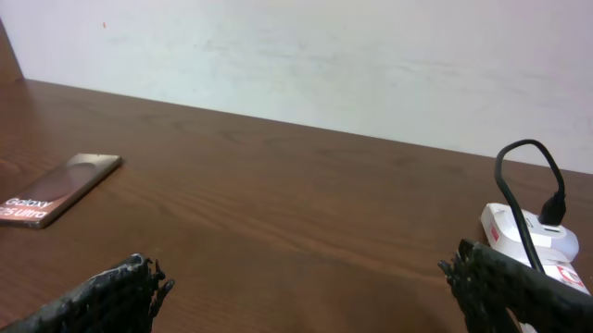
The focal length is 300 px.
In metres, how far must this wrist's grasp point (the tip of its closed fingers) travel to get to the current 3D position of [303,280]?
0.21

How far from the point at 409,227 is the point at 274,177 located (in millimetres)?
195

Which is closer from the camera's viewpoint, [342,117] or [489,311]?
[489,311]

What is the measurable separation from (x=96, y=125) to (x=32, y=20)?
14.49 inches

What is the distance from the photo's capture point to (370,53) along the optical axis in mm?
515

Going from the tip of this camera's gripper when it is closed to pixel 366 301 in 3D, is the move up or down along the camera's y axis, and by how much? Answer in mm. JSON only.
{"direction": "down", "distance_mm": 89}

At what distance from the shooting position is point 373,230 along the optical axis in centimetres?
35.3

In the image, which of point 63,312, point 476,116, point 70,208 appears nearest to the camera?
point 63,312

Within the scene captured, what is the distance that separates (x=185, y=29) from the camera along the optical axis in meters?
0.60

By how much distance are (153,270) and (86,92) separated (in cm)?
65.1

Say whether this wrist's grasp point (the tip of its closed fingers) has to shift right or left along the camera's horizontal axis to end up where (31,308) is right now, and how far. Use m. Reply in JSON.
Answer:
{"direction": "left", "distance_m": 0.224}

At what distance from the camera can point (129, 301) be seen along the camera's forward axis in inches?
3.32

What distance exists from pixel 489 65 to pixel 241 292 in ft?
1.65

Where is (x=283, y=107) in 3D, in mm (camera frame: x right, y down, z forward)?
(-20, -116, 611)

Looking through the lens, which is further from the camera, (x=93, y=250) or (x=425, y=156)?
(x=425, y=156)

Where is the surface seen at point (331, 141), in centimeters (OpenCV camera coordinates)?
(6.9, -4.4, 55.7)

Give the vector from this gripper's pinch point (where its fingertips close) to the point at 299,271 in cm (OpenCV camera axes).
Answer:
(0.6, 7.1, 20.4)

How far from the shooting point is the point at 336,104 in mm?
576

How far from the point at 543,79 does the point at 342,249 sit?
431mm

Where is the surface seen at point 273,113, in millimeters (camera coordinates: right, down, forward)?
(-41, -107, 624)

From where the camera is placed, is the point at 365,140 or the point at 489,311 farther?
the point at 365,140

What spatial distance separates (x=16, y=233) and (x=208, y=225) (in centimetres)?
20.8

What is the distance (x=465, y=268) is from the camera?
0.271 feet

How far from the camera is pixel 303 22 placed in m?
0.52

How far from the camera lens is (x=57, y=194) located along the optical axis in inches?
14.81

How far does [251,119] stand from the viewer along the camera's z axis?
2.073ft

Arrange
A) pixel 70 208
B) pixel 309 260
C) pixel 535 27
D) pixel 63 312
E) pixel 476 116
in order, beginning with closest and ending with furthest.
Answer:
pixel 63 312 < pixel 309 260 < pixel 70 208 < pixel 535 27 < pixel 476 116
